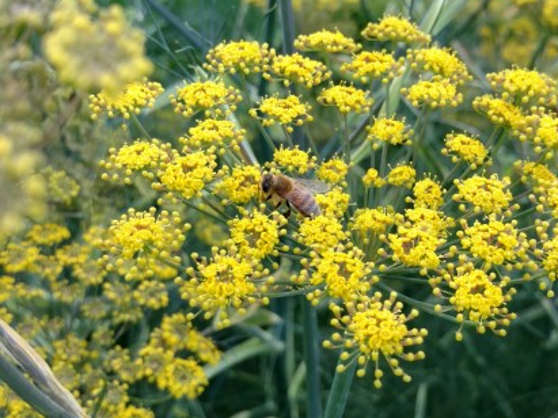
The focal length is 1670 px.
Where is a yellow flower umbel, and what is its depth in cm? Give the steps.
Location: (94, 45)
Opposite edges: (53, 10), (133, 80)
Span in pixels = √((133 - 53)² + (80 - 10)²) = 106 px
True span ≈ 2.5 cm
Depth = focal length × true span / span in pixels = 1670 × 2.5 / 106 = 39.4 cm
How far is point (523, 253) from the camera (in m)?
0.478
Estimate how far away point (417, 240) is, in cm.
47.4
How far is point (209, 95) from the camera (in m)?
0.502
